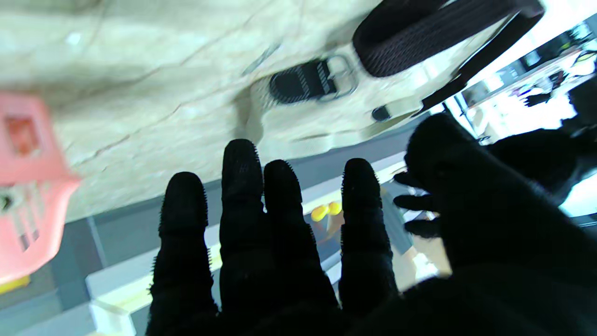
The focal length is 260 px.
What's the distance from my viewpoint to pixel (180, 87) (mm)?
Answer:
About 190 mm.
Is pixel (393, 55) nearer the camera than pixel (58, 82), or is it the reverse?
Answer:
Pixel (58, 82).
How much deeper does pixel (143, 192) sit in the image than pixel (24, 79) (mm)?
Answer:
About 253 mm.
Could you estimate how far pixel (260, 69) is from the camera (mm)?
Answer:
About 213 mm.
